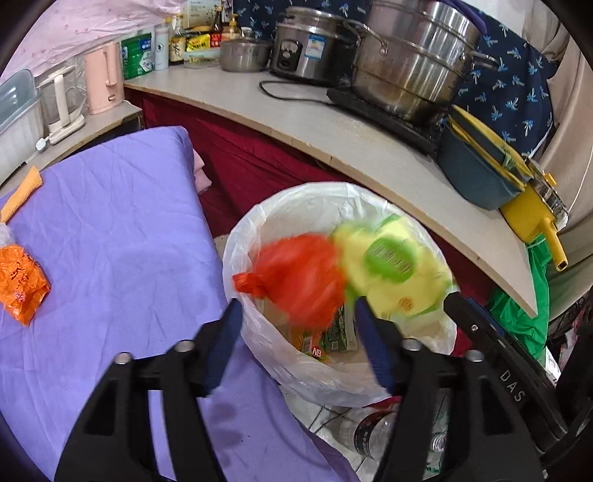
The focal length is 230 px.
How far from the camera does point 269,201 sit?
0.248 metres

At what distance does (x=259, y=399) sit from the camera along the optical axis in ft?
0.513

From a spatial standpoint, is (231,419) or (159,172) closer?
(231,419)

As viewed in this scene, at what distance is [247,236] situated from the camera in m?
0.213

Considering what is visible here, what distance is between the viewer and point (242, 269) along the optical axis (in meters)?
0.185

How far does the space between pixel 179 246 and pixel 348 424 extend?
935 mm

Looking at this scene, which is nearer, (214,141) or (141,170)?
(141,170)

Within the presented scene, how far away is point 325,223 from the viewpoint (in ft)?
1.082

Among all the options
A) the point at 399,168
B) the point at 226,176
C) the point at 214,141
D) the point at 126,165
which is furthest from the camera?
the point at 226,176

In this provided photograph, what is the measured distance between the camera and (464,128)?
0.304m

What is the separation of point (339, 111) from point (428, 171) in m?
0.245

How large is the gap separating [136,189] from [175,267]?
0.149 meters

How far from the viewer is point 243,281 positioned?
0.168 meters

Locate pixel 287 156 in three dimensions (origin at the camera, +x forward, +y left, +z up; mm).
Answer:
(400, 19, 155)

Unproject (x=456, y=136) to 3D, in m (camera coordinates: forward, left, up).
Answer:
(0.323, -0.303, 0.198)

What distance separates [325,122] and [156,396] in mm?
485

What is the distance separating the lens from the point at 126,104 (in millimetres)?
490
